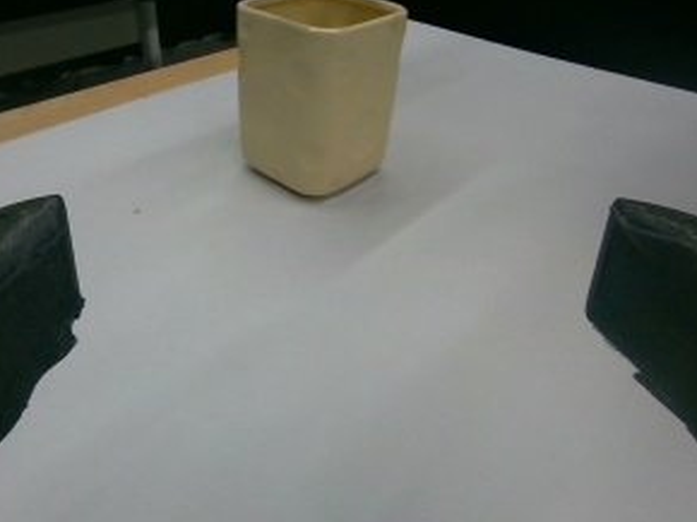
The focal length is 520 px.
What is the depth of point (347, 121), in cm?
31.1
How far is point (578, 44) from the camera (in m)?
0.607
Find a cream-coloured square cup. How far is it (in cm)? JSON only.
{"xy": [323, 34], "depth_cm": 27.3}
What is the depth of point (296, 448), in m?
0.206
